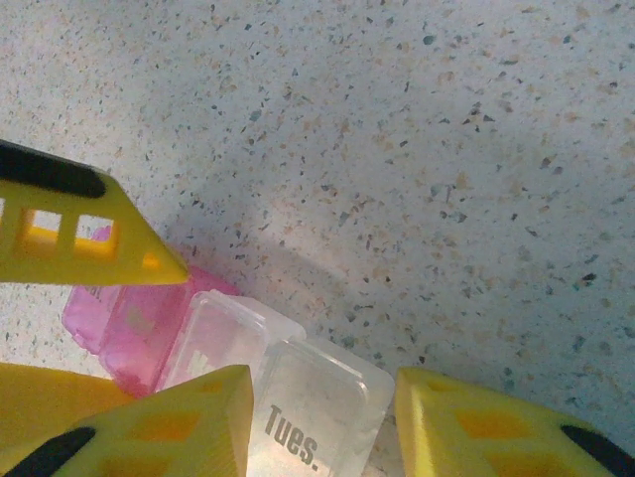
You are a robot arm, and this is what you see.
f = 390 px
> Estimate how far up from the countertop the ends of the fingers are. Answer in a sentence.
The fingertips are 1.6 centimetres off the countertop.
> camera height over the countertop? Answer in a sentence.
The camera is 10.3 centimetres above the countertop.
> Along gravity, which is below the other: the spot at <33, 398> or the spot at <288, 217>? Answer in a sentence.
Of the spot at <33, 398> and the spot at <288, 217>, the spot at <288, 217> is lower.
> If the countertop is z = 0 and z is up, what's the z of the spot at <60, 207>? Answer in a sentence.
Measured up from the countertop, the spot at <60, 207> is at 6.0 centimetres.
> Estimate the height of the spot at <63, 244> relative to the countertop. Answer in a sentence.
Measured up from the countertop, the spot at <63, 244> is at 5.7 centimetres.
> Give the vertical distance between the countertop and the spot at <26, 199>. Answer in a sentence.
Relative to the countertop, the height of the spot at <26, 199> is 6.6 centimetres.
